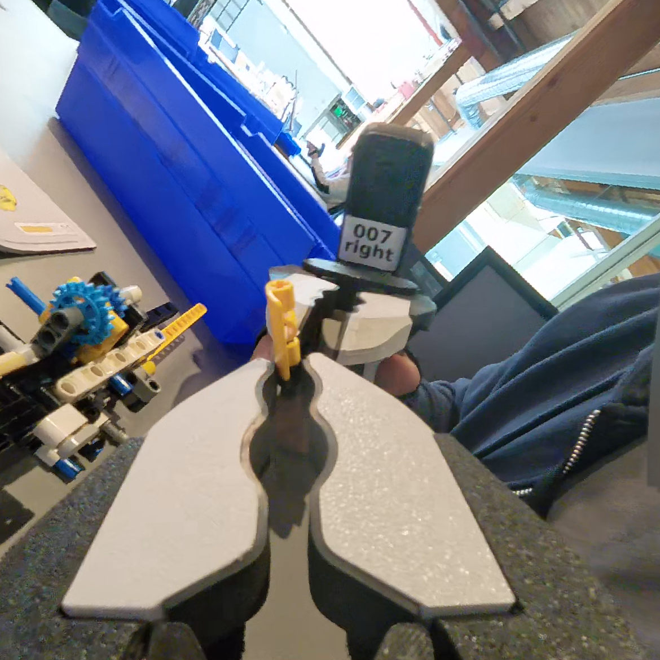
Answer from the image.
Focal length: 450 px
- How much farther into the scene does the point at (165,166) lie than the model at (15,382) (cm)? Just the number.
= 23.4
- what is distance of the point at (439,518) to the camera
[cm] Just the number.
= 7.4
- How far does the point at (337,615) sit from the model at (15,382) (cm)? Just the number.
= 11.3
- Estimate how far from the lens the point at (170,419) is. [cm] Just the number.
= 9.5
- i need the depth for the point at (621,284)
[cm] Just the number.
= 41.7
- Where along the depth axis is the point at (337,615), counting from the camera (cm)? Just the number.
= 6.9
